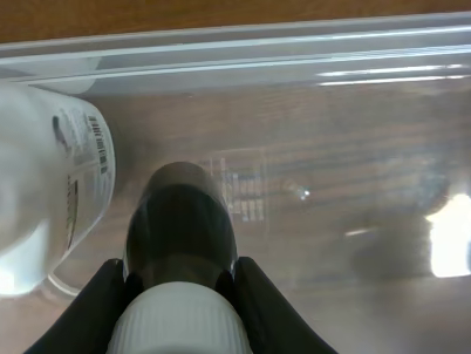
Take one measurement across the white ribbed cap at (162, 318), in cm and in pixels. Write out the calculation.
True size ≈ 2.3 cm
Endpoints: (120, 318), (239, 318)
Size in the image = 239 - 120 = 119 px
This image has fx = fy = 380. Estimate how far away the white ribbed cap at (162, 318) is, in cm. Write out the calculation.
Depth = focal length * true size / size in the image = 380 * 2.3 / 119 = 7.3 cm
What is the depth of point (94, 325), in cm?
6.4
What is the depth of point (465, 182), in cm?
21.0
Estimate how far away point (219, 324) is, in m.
0.069
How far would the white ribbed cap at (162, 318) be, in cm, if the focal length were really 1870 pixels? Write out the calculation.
Depth = focal length * true size / size in the image = 1870 * 2.3 / 119 = 36.1 cm
